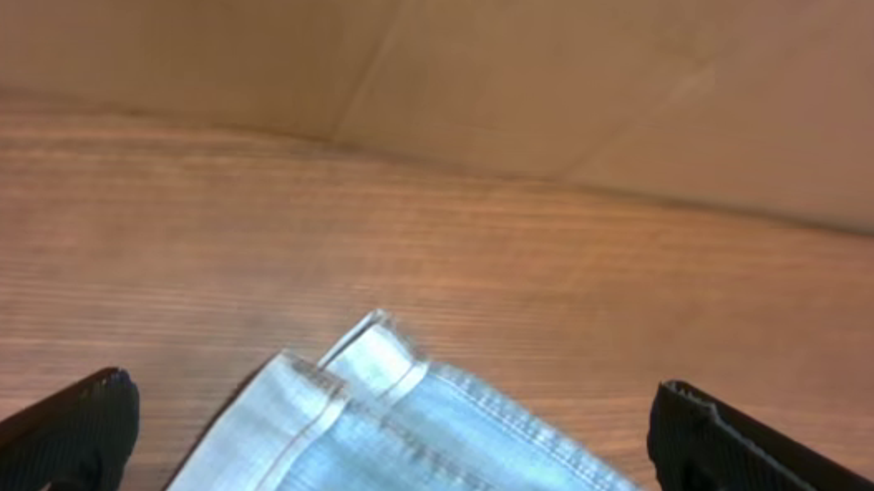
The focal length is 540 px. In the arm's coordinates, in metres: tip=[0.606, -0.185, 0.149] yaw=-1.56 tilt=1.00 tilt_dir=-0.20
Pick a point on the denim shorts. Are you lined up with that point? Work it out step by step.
Denim shorts: pixel (369, 430)
Going straight down, the gripper lands at: (276, 463)
Error right in the picture ≈ 0.039 m
Error up in the picture ≈ 0.015 m
Picture right, in the arm's axes = (cos(yaw), sin(yaw)) = (cos(-1.56), sin(-1.56)) = (0.011, -1.000)
Picture up, in the arm's axes = (-sin(yaw), cos(yaw)) = (1.000, 0.011)
Move = error right × picture right + error up × picture up = 0.039 × (0.011, -1.000) + 0.015 × (1.000, 0.011) = (0.015, -0.039) m
Target = tip + move = (0.606, -0.185) + (0.015, -0.039) = (0.621, -0.224) m
Distance to move = √(0.015² + (-0.039)²) = 0.042 m
Lined up (within 0.02 m)? 0.042 ≥ 0.02, so no
